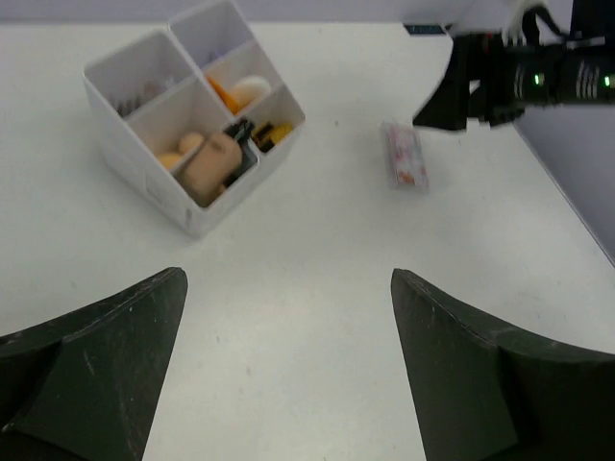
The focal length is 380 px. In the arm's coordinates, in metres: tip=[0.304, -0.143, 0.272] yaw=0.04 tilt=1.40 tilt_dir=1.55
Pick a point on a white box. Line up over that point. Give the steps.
White box: pixel (208, 40)
Spot straight below the gripper: (204, 372)
Error right in the picture ≈ -0.054 m
Error up in the picture ≈ 0.337 m
Picture right, in the arm's axes = (cos(yaw), sin(yaw)) = (cos(0.04), sin(0.04)) = (0.999, 0.040)
Picture up, in the arm's axes = (-sin(yaw), cos(yaw)) = (-0.040, 0.999)
Move = error right * picture right + error up * picture up = -0.054 * (0.999, 0.040) + 0.337 * (-0.040, 0.999) = (-0.067, 0.335) m
New position = tip + move = (0.304, -0.143) + (-0.067, 0.335) = (0.237, 0.192) m
Length of the move = sqrt((-0.067)^2 + 0.335^2) = 0.342 m
Already lined up (within 0.02 m)? 0.342 >= 0.02, so no
